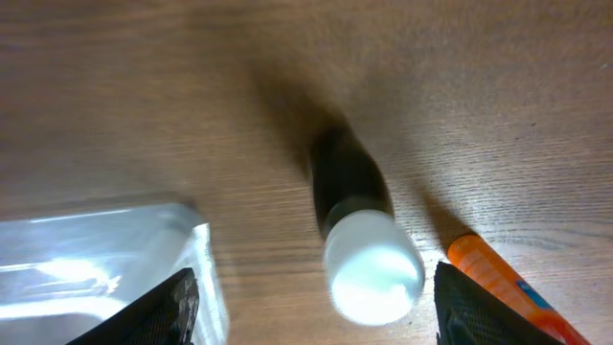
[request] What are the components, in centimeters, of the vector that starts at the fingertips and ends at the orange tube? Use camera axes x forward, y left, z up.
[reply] 10.0, -10.9, -2.1
